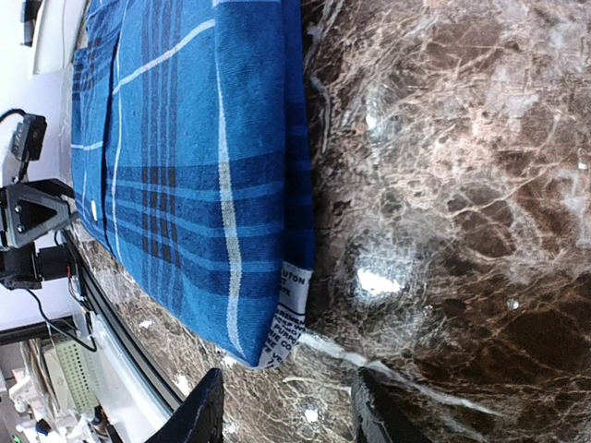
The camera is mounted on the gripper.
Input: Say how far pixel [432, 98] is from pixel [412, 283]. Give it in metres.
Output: roughly 0.049m
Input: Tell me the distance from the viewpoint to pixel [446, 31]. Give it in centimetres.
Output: Roughly 6.3cm.
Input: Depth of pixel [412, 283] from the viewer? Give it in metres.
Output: 0.080m or so.
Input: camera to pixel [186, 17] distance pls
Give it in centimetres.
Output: About 9.1cm from the camera.
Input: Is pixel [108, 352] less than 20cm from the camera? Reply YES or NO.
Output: NO.
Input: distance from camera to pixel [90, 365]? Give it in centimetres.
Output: Pixel [90, 365] sits about 59.8cm away.
